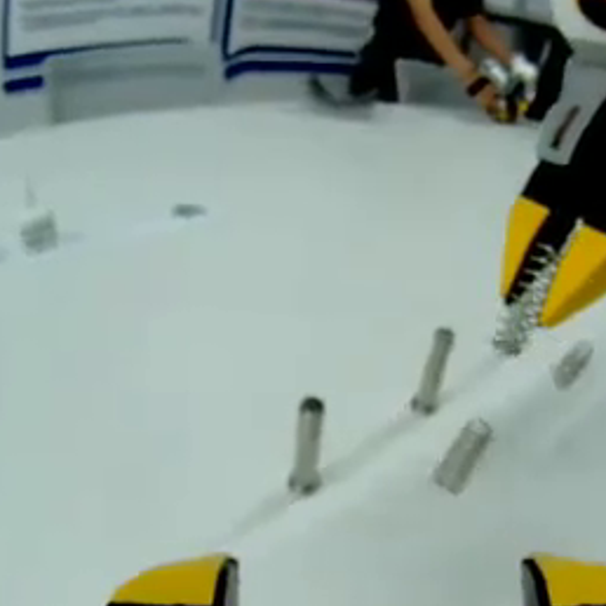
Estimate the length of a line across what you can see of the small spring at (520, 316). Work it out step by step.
True size: about 5.3 cm
Edges: (503, 354), (554, 248)
Size in the image = sqrt((554 - 503)^2 + (354 - 248)^2) = 118 px
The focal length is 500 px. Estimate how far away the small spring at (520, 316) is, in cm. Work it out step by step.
Depth = focal length * true size / size in the image = 500 * 5.3 / 118 = 22.5 cm
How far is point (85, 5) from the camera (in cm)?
143.8
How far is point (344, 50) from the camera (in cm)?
244.5
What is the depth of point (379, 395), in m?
0.315
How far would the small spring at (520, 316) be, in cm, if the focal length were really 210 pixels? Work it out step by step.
Depth = focal length * true size / size in the image = 210 * 5.3 / 118 = 9.4 cm
